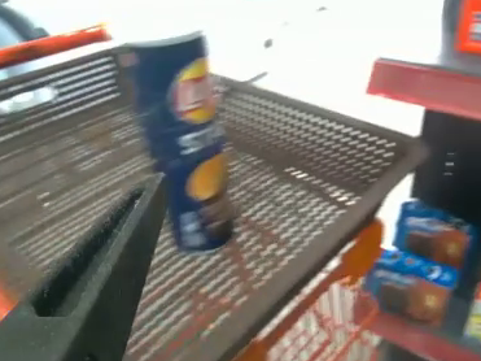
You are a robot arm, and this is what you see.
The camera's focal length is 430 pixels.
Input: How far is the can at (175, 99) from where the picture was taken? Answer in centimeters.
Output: 29.5 centimeters
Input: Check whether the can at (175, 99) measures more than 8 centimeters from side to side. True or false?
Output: False
